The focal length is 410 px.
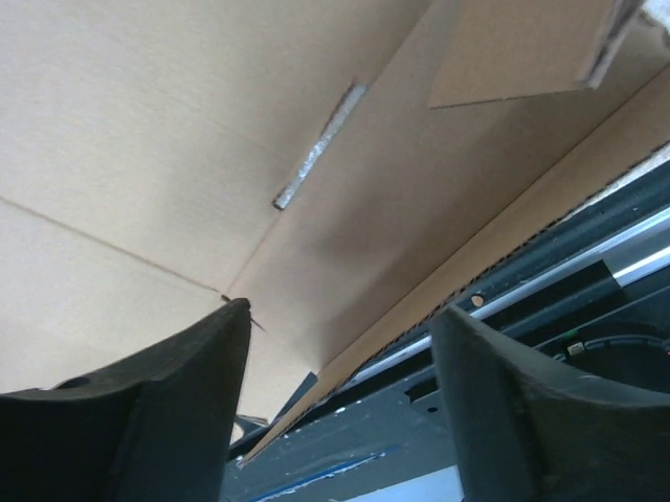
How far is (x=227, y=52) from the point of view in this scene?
12.7 cm

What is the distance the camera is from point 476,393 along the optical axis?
9.7 cm

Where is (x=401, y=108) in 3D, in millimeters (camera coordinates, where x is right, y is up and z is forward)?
(19, 50, 138)

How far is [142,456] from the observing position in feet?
0.227

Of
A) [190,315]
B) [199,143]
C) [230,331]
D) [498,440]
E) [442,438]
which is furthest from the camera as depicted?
[442,438]

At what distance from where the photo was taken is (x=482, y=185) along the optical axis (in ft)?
0.511

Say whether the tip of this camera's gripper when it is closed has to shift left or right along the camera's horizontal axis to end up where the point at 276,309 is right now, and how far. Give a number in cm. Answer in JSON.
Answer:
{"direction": "left", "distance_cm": 3.2}

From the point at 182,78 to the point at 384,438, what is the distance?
255 mm

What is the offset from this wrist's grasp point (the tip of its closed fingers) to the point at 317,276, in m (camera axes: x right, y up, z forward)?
(-0.010, 0.009, 0.041)

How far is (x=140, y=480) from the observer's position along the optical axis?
0.230 ft

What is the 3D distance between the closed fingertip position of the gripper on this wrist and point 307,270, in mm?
43

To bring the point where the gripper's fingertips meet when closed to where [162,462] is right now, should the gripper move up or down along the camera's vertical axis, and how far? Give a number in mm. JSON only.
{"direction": "down", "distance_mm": 21}

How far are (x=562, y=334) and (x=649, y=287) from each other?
0.043 meters

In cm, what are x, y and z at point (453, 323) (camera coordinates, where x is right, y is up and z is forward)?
(3.1, -1.9, 11.7)

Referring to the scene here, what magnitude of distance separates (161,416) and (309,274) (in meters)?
0.117

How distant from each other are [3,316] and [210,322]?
0.175 meters

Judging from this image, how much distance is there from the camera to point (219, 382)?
11.0 centimetres

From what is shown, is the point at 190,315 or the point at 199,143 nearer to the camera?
the point at 199,143

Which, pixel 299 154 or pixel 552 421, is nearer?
pixel 552 421

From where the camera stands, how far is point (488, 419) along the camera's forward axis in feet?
0.295

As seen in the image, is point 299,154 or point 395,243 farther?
point 395,243

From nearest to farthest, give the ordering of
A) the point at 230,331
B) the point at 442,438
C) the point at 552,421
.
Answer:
the point at 552,421 < the point at 230,331 < the point at 442,438

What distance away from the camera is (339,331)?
215 mm

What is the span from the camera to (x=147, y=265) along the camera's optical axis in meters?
0.189

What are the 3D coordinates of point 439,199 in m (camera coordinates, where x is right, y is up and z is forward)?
(0.037, 0.023, 0.161)

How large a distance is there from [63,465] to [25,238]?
0.547 feet

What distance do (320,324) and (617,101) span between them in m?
0.154
